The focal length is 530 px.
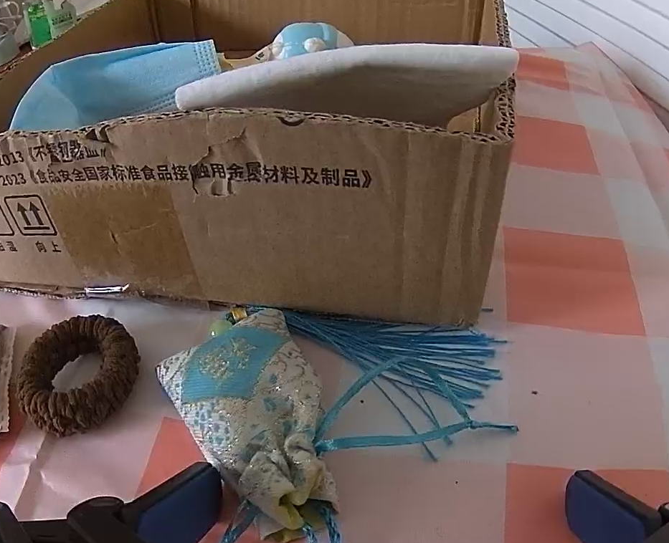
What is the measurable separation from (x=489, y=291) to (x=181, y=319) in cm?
11.7

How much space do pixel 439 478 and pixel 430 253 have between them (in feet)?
0.217

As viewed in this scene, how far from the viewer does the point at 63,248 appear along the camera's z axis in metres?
0.187

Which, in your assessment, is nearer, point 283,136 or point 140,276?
point 283,136

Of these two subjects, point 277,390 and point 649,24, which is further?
point 649,24

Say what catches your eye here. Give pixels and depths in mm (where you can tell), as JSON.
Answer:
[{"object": "brocade sachet", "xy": [249, 402], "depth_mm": 143}, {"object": "brown scrunchie", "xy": [79, 386]}, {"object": "checked cloth", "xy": [565, 259], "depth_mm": 208}, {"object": "box", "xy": [271, 223], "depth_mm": 161}]

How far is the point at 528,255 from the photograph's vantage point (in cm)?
21.1

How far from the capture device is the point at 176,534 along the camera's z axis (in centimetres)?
10.5

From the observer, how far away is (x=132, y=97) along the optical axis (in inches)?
9.71

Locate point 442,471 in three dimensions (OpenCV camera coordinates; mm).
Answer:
(31, 58, 147)

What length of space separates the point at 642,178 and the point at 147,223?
9.73 inches

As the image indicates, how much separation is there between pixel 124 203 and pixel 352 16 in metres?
0.245

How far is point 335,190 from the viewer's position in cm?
14.7

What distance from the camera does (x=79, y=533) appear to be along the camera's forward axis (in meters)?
0.073

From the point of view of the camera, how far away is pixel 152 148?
148 millimetres

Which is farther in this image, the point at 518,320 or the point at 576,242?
the point at 576,242

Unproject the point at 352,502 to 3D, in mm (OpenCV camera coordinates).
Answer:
(4, 66, 143)

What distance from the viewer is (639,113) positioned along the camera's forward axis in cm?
32.2
